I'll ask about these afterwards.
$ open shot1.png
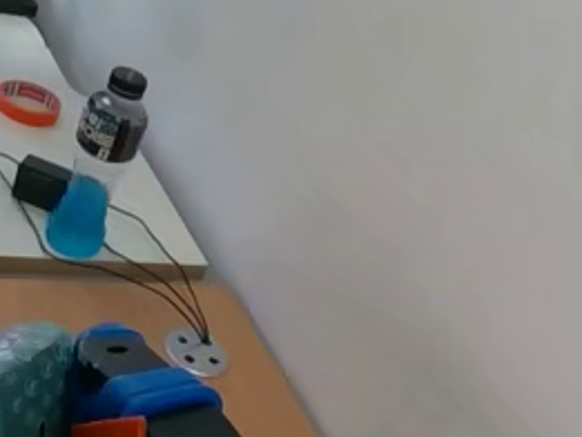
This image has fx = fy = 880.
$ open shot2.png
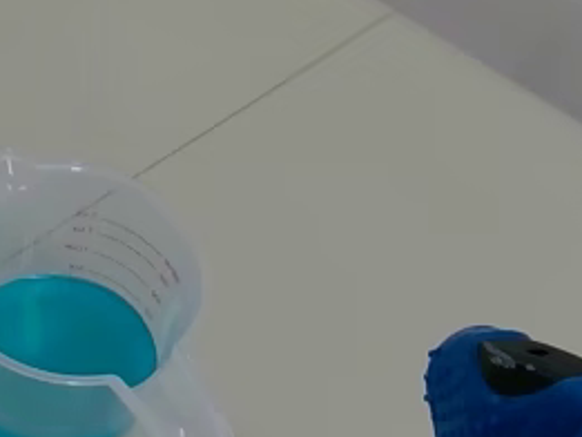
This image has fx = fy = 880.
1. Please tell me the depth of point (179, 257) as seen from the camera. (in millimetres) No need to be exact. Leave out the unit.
317
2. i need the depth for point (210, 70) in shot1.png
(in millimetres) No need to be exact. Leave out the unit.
1149
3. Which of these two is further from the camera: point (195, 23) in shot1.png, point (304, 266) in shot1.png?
point (195, 23) in shot1.png
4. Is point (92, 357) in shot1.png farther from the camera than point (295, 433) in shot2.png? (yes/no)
no
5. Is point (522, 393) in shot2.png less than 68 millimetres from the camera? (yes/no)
no
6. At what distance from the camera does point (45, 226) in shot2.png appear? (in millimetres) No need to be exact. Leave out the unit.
322
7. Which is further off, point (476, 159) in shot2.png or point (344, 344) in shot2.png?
point (476, 159) in shot2.png
